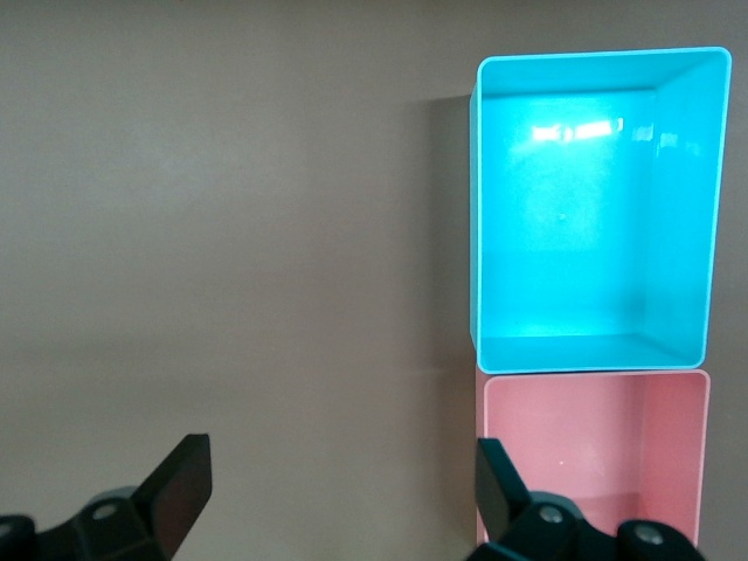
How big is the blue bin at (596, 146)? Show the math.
True size ≈ 32.2 cm
Edges: (600, 53), (600, 369)
Size in the image = 369 - 53 = 316 px
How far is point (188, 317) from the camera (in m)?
0.583
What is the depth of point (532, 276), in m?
0.567
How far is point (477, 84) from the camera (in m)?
0.446
